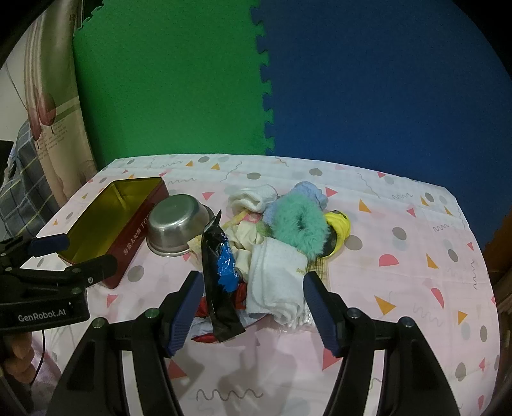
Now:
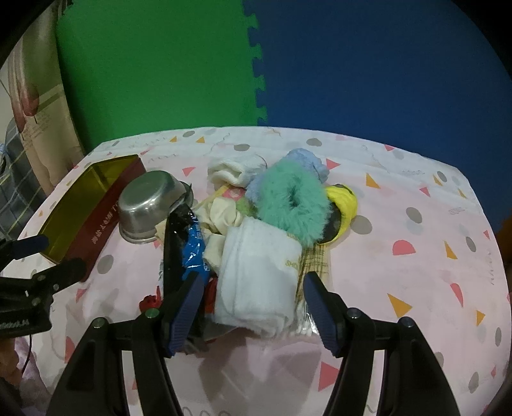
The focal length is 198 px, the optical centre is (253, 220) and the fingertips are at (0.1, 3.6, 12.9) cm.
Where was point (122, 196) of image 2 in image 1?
[152, 216]
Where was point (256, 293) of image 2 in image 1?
[278, 291]
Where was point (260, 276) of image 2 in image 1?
[280, 279]
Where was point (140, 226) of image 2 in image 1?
[169, 242]
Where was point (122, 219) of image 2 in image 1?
[151, 235]
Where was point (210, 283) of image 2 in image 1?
[239, 287]
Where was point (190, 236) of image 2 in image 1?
[223, 251]
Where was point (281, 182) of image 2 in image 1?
[291, 211]
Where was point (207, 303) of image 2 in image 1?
[238, 302]
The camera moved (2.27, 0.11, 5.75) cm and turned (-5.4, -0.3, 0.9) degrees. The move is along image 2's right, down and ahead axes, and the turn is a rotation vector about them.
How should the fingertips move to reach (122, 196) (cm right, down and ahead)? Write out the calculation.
In image 1: (152, 216)
Lens distortion: too large to triangulate
Depth by eye ≈ 23.6 cm
Right of the camera ≈ -18.7 cm
Down from the camera ≈ -3.3 cm
From the fingertips = (right, down, depth) - fingertips = (-18.7, -3.3, 23.6) - (0.1, 3.6, 12.9) = (-18.8, -6.9, 10.7) cm
Would the fingertips close on that exact spot? no
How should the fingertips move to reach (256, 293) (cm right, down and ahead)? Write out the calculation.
In image 1: (278, 291)
Lens distortion: too large to triangulate
Depth by eye ≈ 11.8 cm
Right of the camera ≈ 0.2 cm
Down from the camera ≈ 4.6 cm
From the fingertips = (right, down, depth) - fingertips = (0.2, 4.6, 11.8) - (0.1, 3.6, 12.9) = (0.1, 1.0, -1.1) cm
Would the fingertips close on that exact spot? yes
